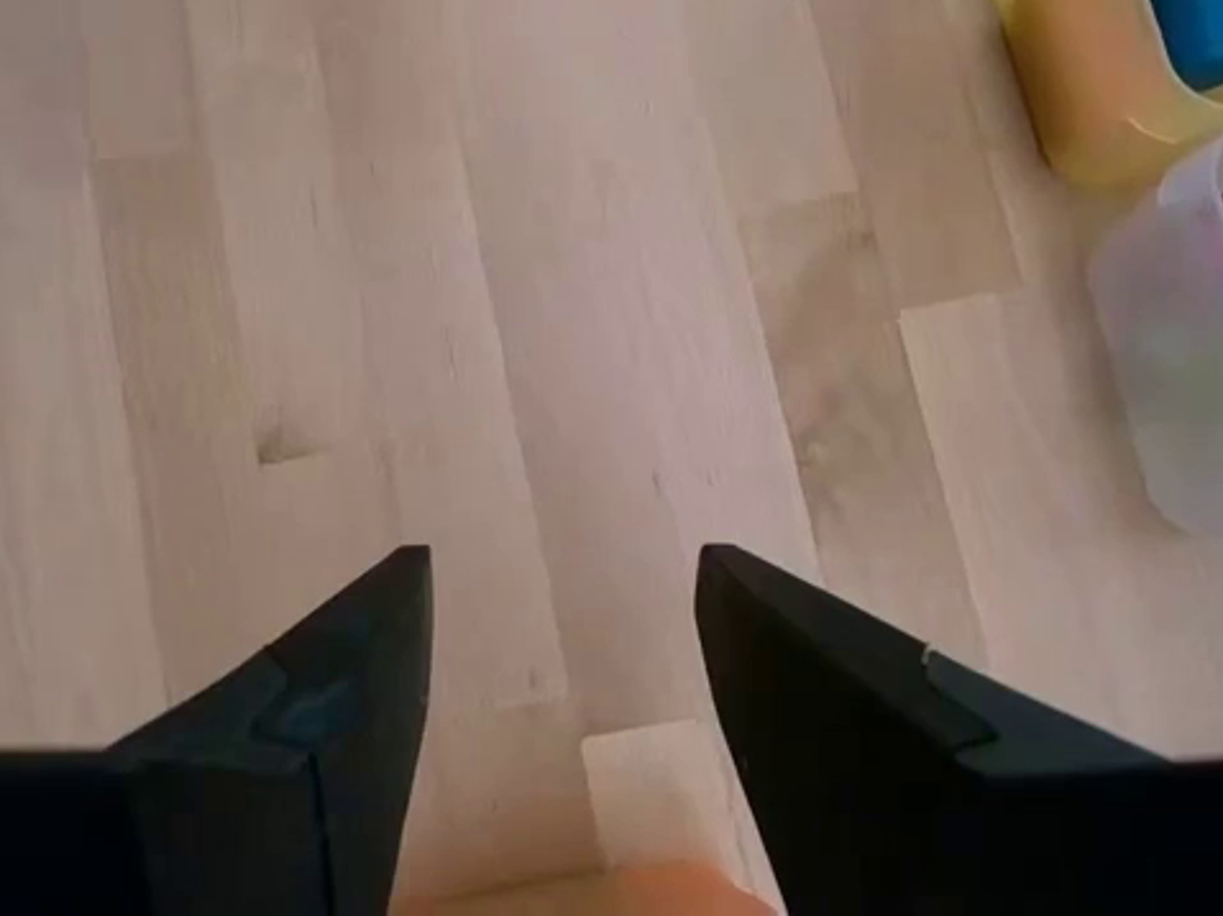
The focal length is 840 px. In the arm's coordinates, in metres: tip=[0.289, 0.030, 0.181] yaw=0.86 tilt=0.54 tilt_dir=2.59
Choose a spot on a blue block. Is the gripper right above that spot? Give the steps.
Blue block: at (1216, 44)
Going straight down, the gripper lands at: (573, 606)
Gap right in the picture ≈ 0.216 m
Gap up in the picture ≈ 0.183 m
Picture right, in the arm's axes = (cos(yaw), sin(yaw)) = (cos(0.86), sin(0.86)) = (0.652, 0.758)
Picture up, in the arm's axes = (-sin(yaw), cos(yaw)) = (-0.758, 0.652)
Move = gap right × picture right + gap up × picture up = 0.216 × (0.652, 0.758) + 0.183 × (-0.758, 0.652) = (0.002, 0.283) m
Target = tip + move = (0.289, 0.030) + (0.002, 0.283) = (0.291, 0.313) m
Length of the move = √(0.002² + 0.283²) = 0.283 m
Lined up (within 0.02 m)? 0.283 ≥ 0.02, so no
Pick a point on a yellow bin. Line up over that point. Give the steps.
Yellow bin: at (1119, 118)
Going straight down, the gripper lands at: (573, 606)
Gap right in the picture ≈ 0.173 m
Gap up in the picture ≈ 0.150 m
Picture right, in the arm's axes = (cos(yaw), sin(yaw)) = (cos(0.86), sin(0.86)) = (0.652, 0.758)
Picture up, in the arm's axes = (-sin(yaw), cos(yaw)) = (-0.758, 0.652)
Move = gap right × picture right + gap up × picture up = 0.173 × (0.652, 0.758) + 0.150 × (-0.758, 0.652) = (-0.001, 0.229) m
Target = tip + move = (0.289, 0.030) + (-0.001, 0.229) = (0.288, 0.259) m
Length of the move = √((-0.001)² + 0.229²) = 0.229 m
Lined up to begin with (within 0.02 m)? 0.229 ≥ 0.02, so no
